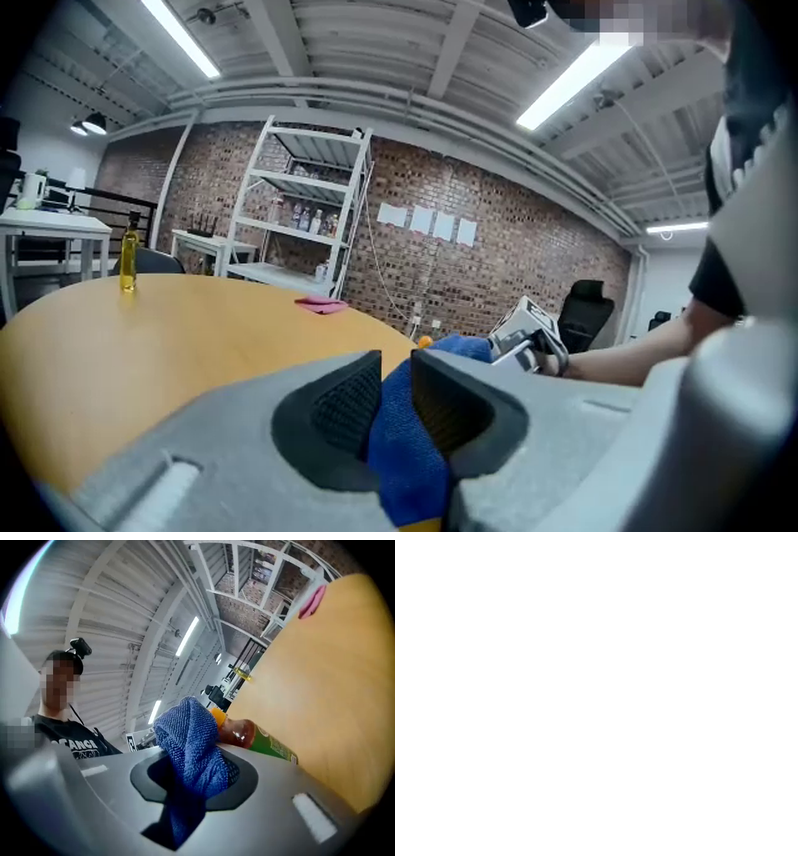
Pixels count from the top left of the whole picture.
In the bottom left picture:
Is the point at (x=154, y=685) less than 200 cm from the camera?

no

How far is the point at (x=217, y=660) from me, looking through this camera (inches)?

around 179.6 in

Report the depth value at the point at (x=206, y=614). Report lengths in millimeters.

around 2491 mm

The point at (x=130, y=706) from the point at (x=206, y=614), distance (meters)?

around 3.902 m

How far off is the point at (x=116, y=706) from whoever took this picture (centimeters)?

around 231.1 cm

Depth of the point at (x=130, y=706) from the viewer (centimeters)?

around 257.9 cm

